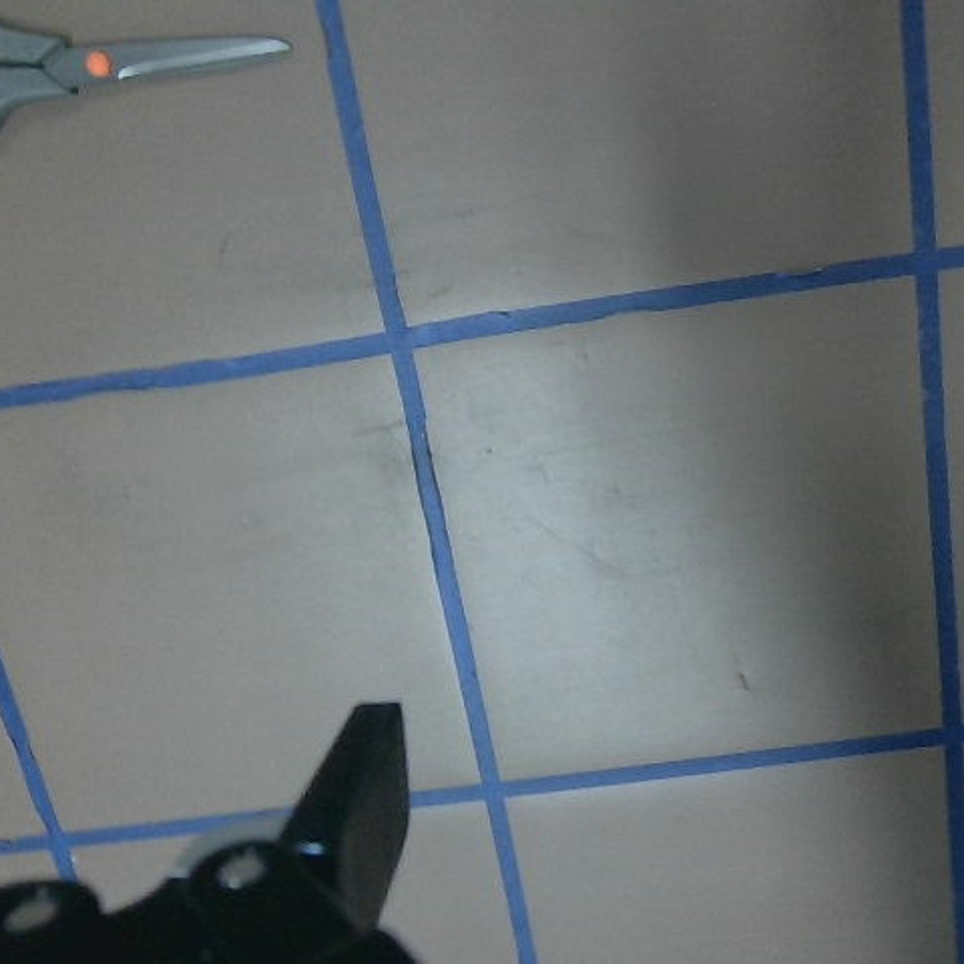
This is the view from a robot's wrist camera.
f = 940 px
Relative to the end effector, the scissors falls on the left.
